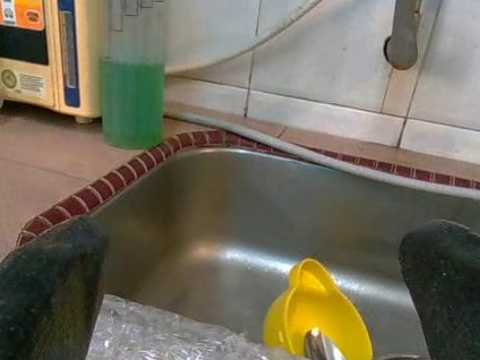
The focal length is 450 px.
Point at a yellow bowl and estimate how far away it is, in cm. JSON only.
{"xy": [311, 302], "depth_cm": 44.7}
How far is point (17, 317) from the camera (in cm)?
6.2
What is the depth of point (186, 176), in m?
0.518
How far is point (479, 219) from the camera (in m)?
0.470
